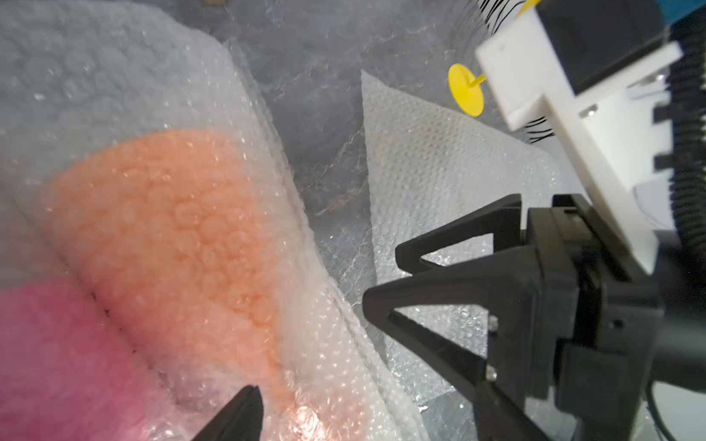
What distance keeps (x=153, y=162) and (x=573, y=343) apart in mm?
183

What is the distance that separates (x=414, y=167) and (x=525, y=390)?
0.769ft

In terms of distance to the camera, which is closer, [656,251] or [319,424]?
[656,251]

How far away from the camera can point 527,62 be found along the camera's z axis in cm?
10.7

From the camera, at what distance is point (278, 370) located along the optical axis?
0.530 feet

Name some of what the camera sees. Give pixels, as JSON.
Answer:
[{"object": "orange glass", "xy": [180, 223]}]

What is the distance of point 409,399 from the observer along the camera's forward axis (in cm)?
24.0

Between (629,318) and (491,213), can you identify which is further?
(491,213)

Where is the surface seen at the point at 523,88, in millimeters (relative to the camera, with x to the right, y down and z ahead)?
(65, -47, 108)

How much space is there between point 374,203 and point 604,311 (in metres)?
0.198

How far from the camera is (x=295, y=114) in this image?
0.814 ft

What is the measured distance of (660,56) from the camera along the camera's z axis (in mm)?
88

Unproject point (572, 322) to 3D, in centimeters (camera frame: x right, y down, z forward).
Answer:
(7.4, 3.2, 9.2)

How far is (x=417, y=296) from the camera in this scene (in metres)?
0.128

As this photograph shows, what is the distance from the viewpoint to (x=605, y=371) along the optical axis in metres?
0.090

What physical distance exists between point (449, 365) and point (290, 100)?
0.220m

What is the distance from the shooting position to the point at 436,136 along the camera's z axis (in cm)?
34.0

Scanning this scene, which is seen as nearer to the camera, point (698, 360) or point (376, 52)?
point (698, 360)
